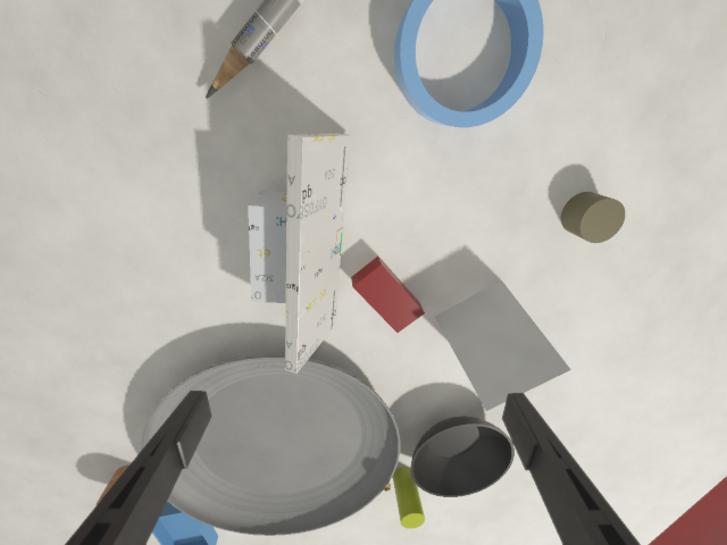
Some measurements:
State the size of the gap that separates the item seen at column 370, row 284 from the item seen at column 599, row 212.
14.5 centimetres
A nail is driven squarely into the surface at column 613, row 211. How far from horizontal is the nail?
90°
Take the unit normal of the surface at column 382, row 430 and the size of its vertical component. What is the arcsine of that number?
63°
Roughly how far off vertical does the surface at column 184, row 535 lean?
90°
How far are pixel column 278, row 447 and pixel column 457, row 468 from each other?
21.2 centimetres
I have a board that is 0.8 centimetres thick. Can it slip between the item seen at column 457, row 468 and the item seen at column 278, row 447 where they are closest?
yes
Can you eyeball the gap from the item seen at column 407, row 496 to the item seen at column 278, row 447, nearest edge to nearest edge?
1.8 centimetres
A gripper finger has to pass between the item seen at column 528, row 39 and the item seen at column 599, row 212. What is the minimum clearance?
10.6 centimetres
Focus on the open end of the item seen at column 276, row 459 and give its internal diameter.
25.8 centimetres
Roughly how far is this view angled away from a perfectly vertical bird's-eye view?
25°
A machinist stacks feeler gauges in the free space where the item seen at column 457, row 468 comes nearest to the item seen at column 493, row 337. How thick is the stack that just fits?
7.4 centimetres
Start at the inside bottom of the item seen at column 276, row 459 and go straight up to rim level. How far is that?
2.5 centimetres
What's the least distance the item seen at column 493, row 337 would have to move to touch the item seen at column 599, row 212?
7.0 centimetres
